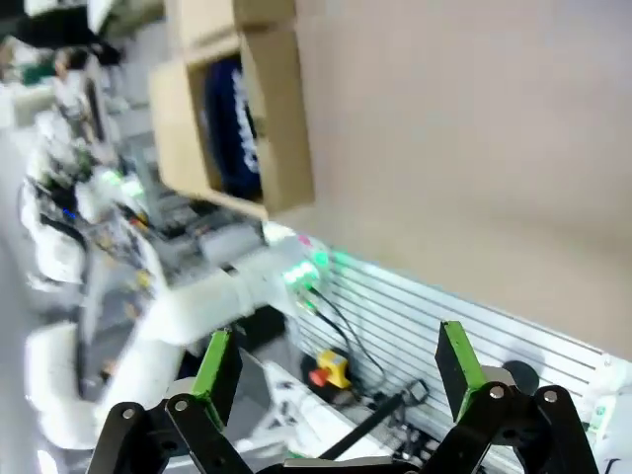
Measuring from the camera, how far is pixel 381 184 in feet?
1.38

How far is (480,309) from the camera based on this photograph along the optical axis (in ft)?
1.76

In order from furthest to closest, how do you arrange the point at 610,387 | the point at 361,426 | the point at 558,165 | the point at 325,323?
1. the point at 325,323
2. the point at 361,426
3. the point at 610,387
4. the point at 558,165

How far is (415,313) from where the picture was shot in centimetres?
65.6

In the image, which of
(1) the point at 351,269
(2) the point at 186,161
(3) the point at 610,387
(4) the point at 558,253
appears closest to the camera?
(4) the point at 558,253

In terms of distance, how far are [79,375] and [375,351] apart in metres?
0.67

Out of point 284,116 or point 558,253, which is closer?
point 558,253

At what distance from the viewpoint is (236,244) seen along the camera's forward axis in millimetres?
2658

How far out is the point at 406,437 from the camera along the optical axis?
0.75m

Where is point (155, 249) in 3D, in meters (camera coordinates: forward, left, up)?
(2.379, 1.137, -0.027)

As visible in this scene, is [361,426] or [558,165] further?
[361,426]

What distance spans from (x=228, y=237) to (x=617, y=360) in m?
2.50

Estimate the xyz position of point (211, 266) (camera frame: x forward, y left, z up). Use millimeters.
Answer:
(2568, 766, -152)

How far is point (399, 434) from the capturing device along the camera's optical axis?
762 mm

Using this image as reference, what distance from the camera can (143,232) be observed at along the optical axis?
2247mm

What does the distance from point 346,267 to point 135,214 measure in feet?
6.33

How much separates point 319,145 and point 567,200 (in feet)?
1.05

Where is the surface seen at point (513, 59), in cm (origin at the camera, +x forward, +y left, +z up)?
(24.5, -16.8, 15.8)

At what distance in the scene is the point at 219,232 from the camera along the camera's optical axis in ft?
8.41

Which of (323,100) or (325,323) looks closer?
(323,100)

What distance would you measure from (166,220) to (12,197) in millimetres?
3514

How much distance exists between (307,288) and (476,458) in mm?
765

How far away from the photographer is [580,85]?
21.0 centimetres
